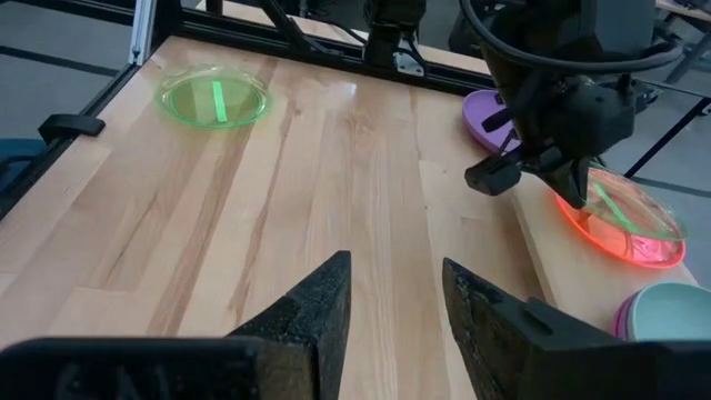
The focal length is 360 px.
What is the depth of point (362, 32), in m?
0.725
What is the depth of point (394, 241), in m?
0.404
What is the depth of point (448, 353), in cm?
32.9
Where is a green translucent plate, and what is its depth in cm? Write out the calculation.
Pixel: (213, 96)
Endpoints: (156, 96), (268, 96)
Apparent size = 268 − 156 = 112 px
Actual size ≈ 15.2 cm
Depth = focal length × actual size / apparent size = 360 × 15.2 / 112 = 48.9 cm
